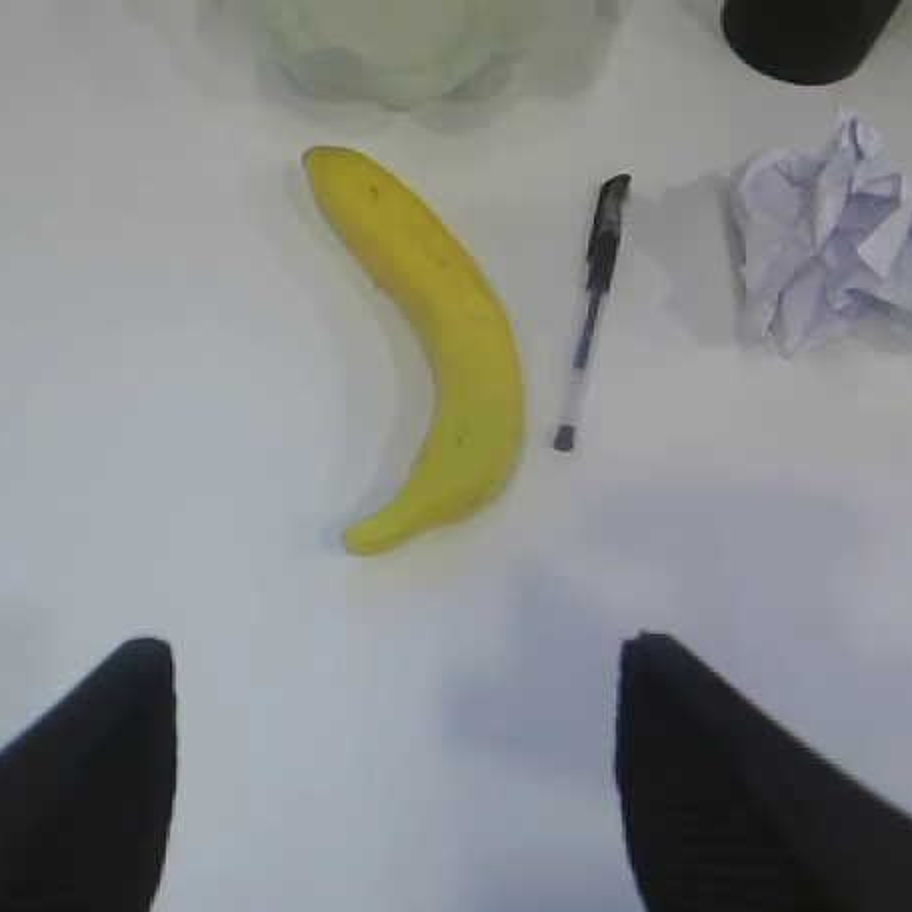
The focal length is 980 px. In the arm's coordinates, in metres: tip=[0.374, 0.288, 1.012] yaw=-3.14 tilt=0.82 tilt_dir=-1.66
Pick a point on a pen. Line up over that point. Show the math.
Pen: pixel (607, 229)
Spot straight below the gripper: (314, 844)
Offset right in the picture ≈ 0.123 m
Offset up in the picture ≈ 0.267 m
Picture right, in the arm's axes = (cos(yaw), sin(yaw)) = (cos(-3.14), sin(-3.14)) = (-1.000, -0.002)
Picture up, in the arm's axes = (-sin(yaw), cos(yaw)) = (0.002, -1.000)
Move = offset right × picture right + offset up × picture up = 0.123 × (-1.000, -0.002) + 0.267 × (0.002, -1.000) = (-0.122, -0.267) m
Goal = tip + move = (0.374, 0.288) + (-0.122, -0.267) = (0.252, 0.021) m
Length of the move = √((-0.122)² + (-0.267)²) = 0.294 m
Lined up already (within 0.02 m)? 0.294 ≥ 0.02, so no
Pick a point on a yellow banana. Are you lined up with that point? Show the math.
Yellow banana: pixel (385, 225)
Spot straight below the gripper: (314, 844)
Offset right in the picture ≈ 0.018 m
Offset up in the picture ≈ 0.242 m
Picture right, in the arm's axes = (cos(yaw), sin(yaw)) = (cos(-3.14), sin(-3.14)) = (-1.000, -0.002)
Picture up, in the arm's axes = (-sin(yaw), cos(yaw)) = (0.002, -1.000)
Move = offset right × picture right + offset up × picture up = 0.018 × (-1.000, -0.002) + 0.242 × (0.002, -1.000) = (-0.018, -0.242) m
Goal = tip + move = (0.374, 0.288) + (-0.018, -0.242) = (0.356, 0.046) m
Length of the move = √((-0.018)² + (-0.242)²) = 0.243 m
Lined up (within 0.02 m)? 0.243 ≥ 0.02, so no
